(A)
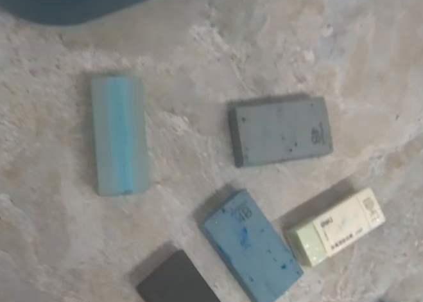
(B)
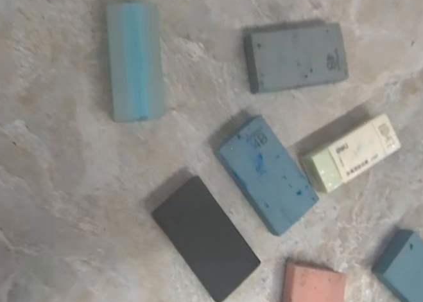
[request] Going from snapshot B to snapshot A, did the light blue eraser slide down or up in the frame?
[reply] down
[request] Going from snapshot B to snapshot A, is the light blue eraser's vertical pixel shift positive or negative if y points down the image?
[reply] positive
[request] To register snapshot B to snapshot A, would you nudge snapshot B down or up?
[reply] down
